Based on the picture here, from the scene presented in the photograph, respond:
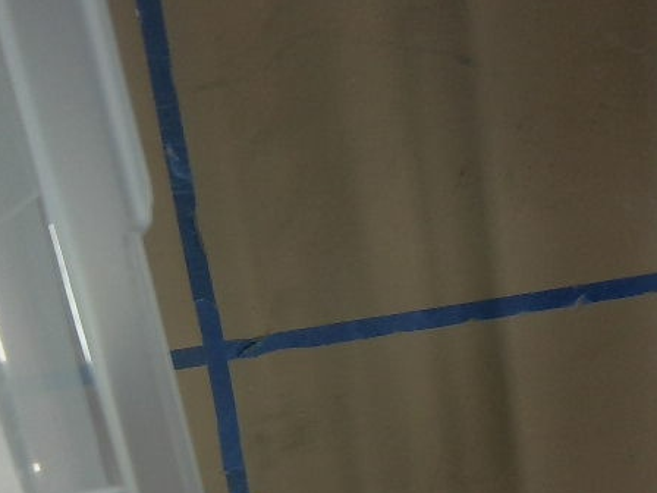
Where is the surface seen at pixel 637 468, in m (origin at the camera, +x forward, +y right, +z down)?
(0.354, 0.159, 0.115)

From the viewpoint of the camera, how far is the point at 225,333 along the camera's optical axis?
315mm

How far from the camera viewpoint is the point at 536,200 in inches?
12.49

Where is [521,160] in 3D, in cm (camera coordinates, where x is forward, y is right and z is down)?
(31.3, 8.6, -3.8)

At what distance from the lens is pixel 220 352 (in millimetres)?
317

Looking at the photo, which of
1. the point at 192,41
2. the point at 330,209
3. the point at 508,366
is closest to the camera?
the point at 192,41

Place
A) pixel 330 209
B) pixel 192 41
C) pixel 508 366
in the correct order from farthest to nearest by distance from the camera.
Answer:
pixel 508 366
pixel 330 209
pixel 192 41

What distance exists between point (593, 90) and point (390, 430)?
18.3 centimetres

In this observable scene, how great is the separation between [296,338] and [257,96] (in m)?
0.111

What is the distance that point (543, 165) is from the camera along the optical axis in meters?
0.314

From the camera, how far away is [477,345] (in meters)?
0.330

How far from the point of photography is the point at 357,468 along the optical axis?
1.107 feet

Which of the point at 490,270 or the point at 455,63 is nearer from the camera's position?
the point at 455,63

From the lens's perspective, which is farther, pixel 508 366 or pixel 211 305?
pixel 508 366

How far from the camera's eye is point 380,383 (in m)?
0.329

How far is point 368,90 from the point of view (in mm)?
298

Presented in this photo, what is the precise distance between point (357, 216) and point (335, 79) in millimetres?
60

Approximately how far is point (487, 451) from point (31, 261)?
0.771 ft

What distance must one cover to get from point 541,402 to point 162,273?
19.6 centimetres

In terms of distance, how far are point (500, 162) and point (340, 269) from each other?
0.086m

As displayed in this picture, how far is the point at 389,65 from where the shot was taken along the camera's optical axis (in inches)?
11.70

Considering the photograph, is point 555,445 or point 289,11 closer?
point 289,11

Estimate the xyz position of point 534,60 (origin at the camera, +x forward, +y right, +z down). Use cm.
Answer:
(30.4, 8.9, -8.0)
